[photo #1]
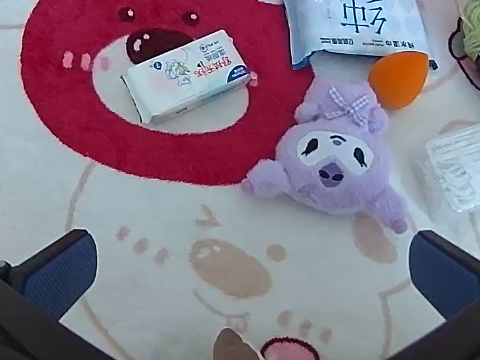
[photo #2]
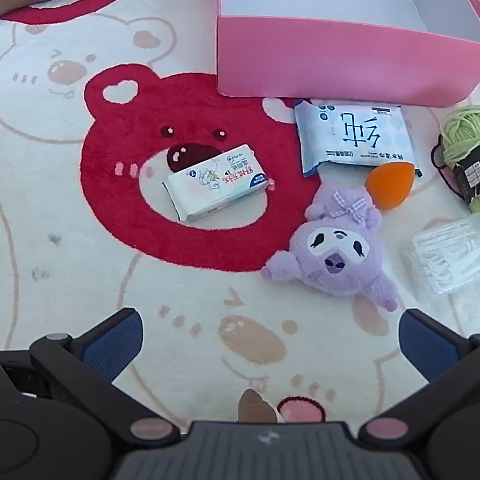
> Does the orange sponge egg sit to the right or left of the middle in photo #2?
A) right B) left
A
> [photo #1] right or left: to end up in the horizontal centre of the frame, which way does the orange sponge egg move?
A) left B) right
A
